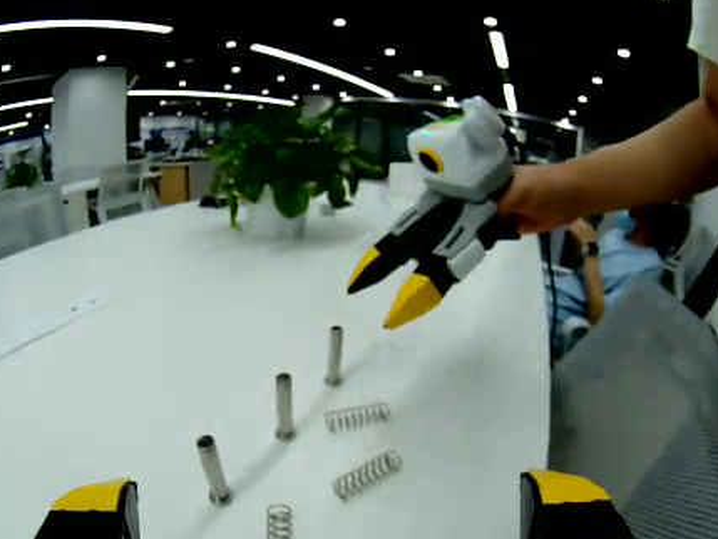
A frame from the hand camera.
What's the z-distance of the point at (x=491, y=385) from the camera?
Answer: 34.2 cm
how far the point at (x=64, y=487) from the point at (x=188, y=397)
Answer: 14.6 cm
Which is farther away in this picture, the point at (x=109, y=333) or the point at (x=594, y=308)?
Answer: the point at (x=594, y=308)
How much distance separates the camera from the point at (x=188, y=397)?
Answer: 28.0 cm
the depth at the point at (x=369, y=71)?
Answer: 560.2 cm
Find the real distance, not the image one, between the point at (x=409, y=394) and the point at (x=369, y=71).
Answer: 642.3 cm
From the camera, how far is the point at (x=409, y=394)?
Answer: 32.1 cm
